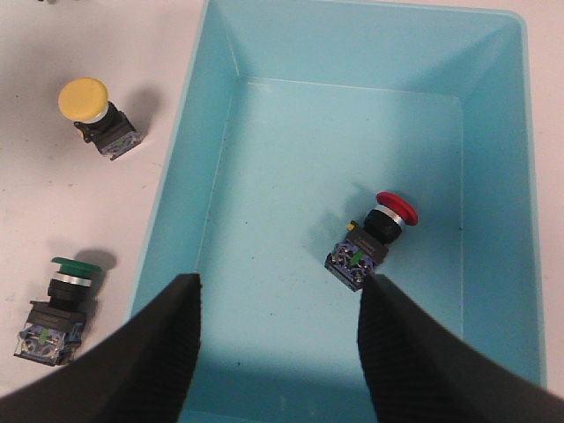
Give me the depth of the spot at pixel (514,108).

Around 0.303 m

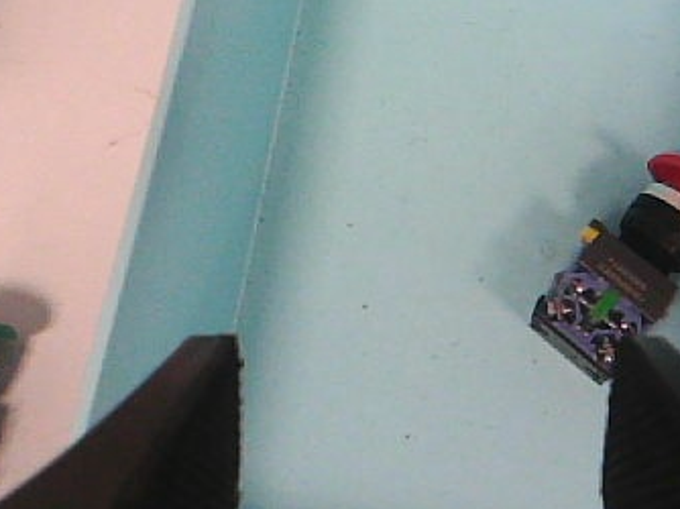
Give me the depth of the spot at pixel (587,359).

Around 0.324 m

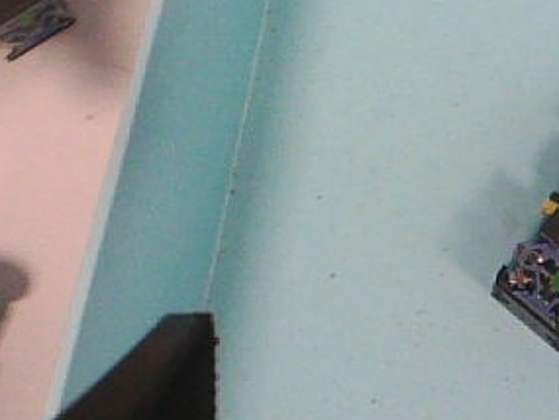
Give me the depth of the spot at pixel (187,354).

Around 0.103 m

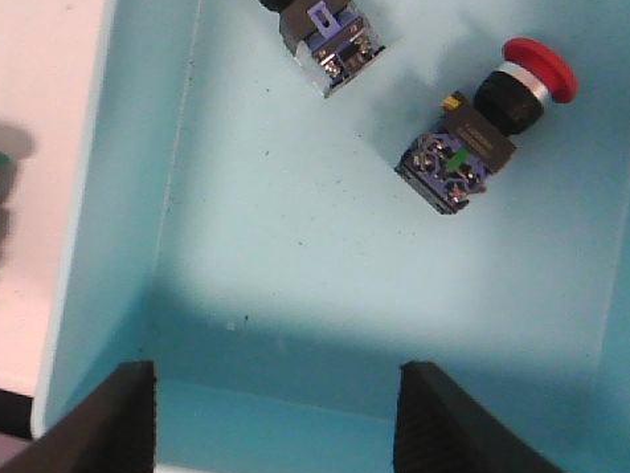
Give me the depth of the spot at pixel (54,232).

Around 0.317 m

